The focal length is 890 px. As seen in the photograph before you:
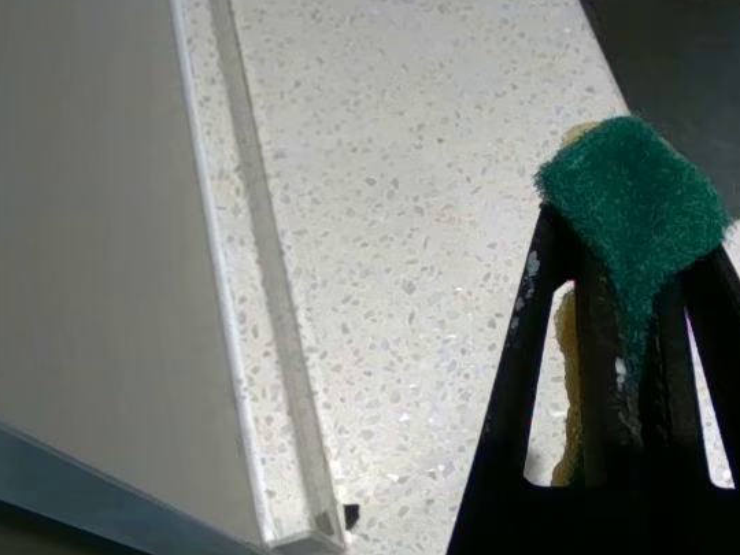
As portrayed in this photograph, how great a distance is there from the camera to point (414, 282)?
1.139 ft

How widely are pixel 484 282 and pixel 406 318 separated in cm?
3.2

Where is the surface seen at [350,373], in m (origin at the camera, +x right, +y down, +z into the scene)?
(-0.006, 0.035, 0.336)

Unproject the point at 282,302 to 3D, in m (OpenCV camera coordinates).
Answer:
(-0.031, 0.009, 0.353)

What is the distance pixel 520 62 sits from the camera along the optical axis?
1.273ft

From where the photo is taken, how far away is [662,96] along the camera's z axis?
2.062 ft

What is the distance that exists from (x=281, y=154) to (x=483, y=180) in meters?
0.087

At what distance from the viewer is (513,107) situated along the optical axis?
377 millimetres

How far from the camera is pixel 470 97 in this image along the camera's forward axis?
38.4cm

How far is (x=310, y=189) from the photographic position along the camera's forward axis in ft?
1.241

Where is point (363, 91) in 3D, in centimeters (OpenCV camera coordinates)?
(-0.1, -8.2, 39.7)

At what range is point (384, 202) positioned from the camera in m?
0.368

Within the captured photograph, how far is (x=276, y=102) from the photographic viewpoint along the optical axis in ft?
1.323

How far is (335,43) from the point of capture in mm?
413

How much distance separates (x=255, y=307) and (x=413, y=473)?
89 millimetres
